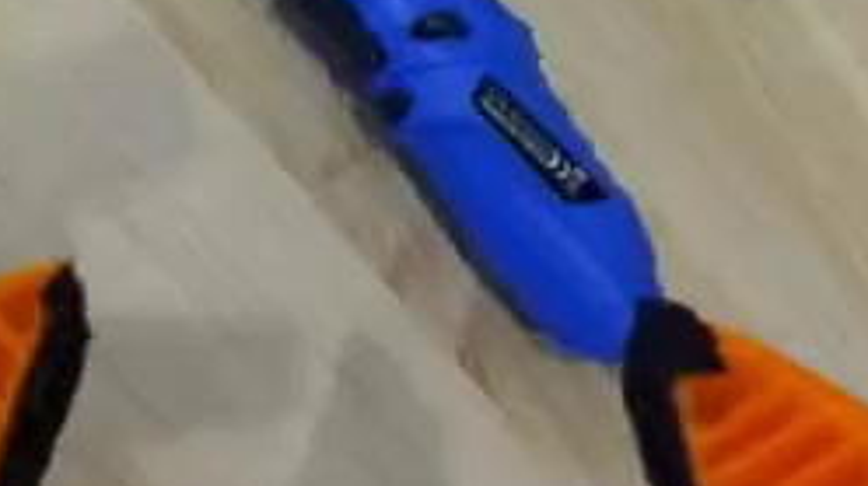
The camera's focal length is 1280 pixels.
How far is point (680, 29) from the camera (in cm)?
43.3
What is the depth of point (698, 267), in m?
0.431
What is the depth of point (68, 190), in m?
0.346
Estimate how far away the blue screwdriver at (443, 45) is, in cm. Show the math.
Real size ≈ 4.9 cm
Edge pixels: (357, 110), (497, 5)
Size in pixels = √((497 − 357)² + (110 − 5)²) = 175 px
Depth = focal length × real size / size in pixels = 1280 × 4.9 / 175 = 35.8 cm
